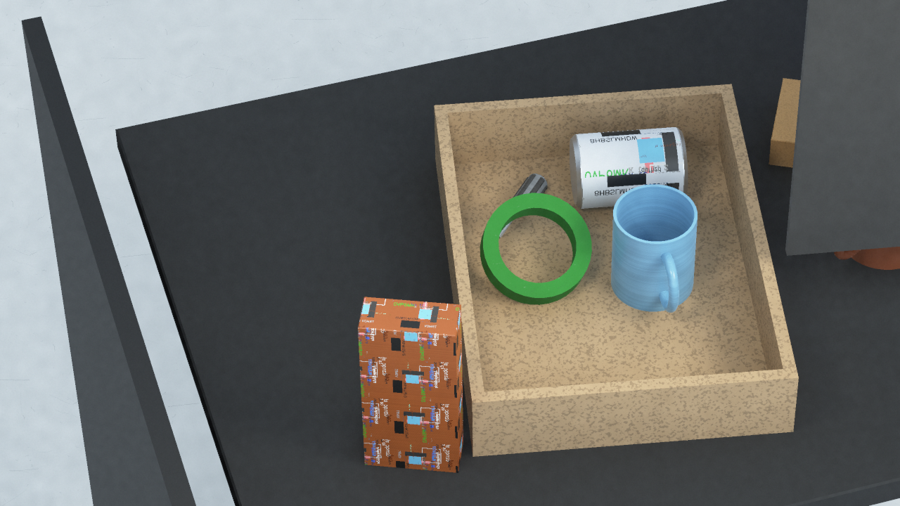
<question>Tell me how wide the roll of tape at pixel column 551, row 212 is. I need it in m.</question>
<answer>That'd be about 0.11 m.</answer>
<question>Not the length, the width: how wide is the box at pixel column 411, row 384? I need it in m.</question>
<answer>0.09 m, roughly.</answer>
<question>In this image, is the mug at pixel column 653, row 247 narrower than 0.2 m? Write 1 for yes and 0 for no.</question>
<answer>1</answer>
